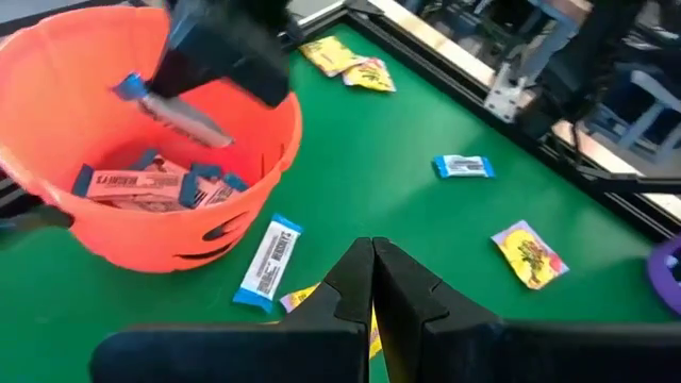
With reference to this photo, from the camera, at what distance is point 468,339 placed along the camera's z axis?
0.141 feet

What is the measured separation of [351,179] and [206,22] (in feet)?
0.948

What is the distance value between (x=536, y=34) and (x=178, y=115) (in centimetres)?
273.5

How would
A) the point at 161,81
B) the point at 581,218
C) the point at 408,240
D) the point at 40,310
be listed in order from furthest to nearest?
the point at 581,218 > the point at 408,240 > the point at 40,310 > the point at 161,81

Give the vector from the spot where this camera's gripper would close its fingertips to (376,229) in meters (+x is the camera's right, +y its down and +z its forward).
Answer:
(0.027, 0.019, 0.271)

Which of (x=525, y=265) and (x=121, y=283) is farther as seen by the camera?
(x=525, y=265)

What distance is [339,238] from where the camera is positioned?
35.8 centimetres

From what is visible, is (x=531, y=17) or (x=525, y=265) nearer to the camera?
(x=525, y=265)

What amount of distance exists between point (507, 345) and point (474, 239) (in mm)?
414

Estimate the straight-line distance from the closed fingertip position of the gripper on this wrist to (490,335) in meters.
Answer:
0.072

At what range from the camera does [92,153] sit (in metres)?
0.290

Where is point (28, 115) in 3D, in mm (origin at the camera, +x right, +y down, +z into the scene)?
(-194, -49, 210)

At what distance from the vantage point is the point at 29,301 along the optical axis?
0.243 meters

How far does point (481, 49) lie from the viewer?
240.8 centimetres

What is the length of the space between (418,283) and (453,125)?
0.509m

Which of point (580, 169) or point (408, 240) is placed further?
point (580, 169)

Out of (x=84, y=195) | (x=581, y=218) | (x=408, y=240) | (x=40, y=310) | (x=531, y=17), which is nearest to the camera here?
(x=40, y=310)

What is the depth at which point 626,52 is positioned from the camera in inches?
16.22

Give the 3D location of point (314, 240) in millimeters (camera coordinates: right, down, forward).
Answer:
(-29, 46, 347)

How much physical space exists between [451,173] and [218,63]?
0.382 meters

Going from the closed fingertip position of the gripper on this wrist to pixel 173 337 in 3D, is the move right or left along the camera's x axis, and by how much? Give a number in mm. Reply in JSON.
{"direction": "left", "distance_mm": 27}

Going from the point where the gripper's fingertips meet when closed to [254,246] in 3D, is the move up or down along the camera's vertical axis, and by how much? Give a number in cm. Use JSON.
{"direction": "down", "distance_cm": 2.9}

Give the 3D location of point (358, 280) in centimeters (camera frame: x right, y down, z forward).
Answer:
(0.3, 1.8, 7.5)

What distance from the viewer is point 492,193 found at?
0.481 metres

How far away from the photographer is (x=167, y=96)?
0.228m

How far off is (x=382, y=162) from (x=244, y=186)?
0.620 feet

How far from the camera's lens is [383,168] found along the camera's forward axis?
1.429 ft
